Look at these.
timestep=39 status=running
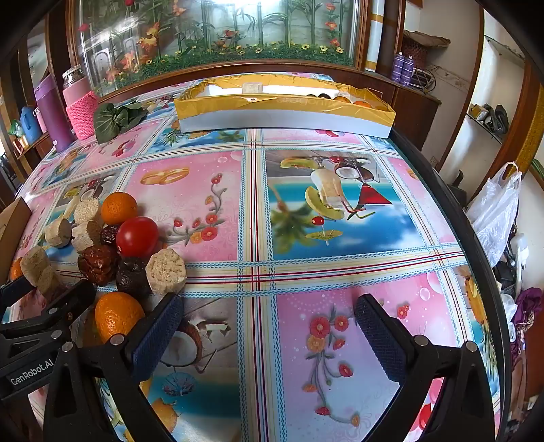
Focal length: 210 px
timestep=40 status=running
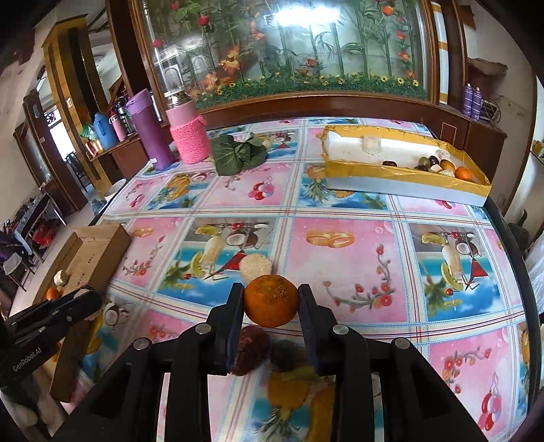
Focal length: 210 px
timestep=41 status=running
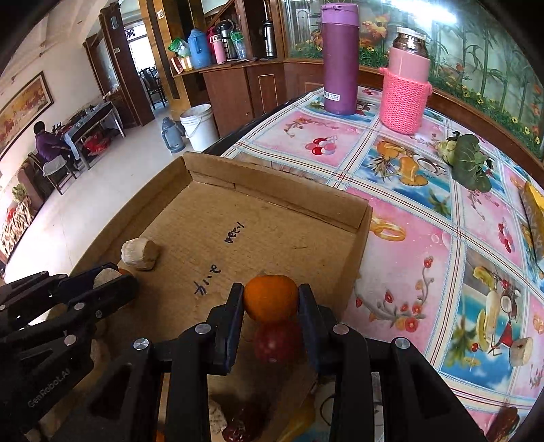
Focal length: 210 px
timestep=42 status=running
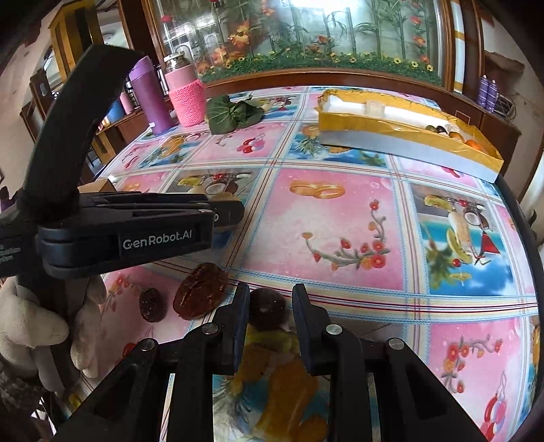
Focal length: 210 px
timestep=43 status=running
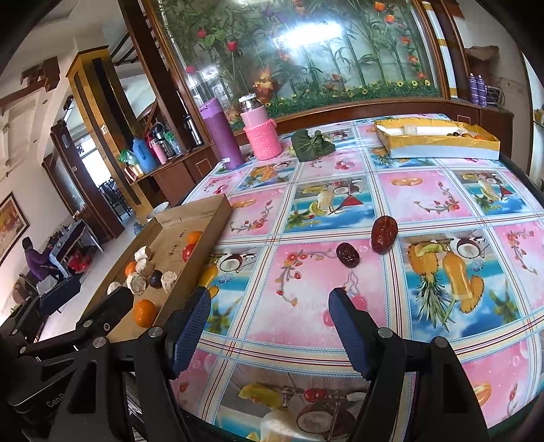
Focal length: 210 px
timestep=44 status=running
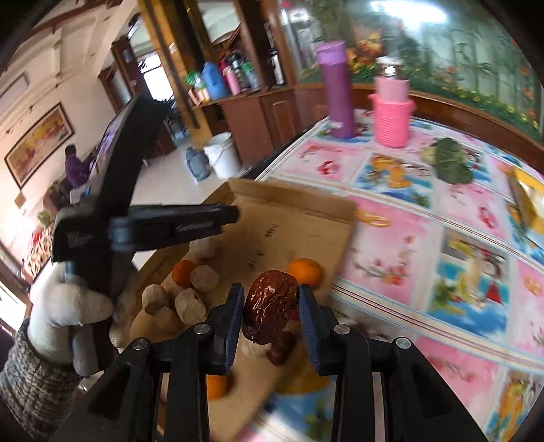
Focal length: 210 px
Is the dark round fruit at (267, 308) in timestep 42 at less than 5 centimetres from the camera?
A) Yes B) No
B

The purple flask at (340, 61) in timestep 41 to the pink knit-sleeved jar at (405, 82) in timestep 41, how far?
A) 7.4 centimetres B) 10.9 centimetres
B

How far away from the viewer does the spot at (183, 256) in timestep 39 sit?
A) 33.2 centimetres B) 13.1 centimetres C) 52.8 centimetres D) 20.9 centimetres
B

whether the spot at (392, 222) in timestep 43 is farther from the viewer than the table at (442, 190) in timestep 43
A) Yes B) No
B

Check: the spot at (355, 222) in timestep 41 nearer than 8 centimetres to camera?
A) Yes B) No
B

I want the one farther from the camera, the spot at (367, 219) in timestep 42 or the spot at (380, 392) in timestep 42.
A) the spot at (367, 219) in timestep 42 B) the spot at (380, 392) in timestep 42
A

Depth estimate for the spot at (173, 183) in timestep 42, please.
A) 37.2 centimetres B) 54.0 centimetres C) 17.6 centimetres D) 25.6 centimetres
D

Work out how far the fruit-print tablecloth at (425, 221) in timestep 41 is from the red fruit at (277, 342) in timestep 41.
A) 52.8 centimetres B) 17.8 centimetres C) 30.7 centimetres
B

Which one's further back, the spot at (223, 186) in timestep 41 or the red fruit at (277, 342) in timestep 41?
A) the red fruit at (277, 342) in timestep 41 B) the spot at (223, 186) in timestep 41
B

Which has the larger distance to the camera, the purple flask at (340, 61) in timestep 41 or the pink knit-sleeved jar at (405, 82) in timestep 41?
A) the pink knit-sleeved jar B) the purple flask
B

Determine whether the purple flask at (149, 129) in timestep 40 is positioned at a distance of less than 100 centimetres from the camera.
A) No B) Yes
B

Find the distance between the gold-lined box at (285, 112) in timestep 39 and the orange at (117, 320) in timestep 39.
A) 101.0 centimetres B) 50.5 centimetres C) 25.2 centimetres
C

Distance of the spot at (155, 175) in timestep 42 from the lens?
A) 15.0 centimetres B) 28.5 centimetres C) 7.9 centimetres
B

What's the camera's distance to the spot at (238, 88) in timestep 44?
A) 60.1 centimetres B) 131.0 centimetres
B

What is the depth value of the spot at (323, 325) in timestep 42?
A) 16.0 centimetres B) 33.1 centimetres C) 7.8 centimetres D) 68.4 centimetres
C

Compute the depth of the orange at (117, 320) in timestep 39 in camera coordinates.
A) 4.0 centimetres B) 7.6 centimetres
B

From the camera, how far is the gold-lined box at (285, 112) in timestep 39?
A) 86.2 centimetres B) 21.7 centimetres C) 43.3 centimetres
B

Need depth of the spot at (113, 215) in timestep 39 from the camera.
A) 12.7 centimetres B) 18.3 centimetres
A

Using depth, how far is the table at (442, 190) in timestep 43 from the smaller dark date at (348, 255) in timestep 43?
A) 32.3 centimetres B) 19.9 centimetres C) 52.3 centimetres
B

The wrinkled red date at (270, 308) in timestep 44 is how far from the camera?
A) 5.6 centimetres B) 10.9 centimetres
B

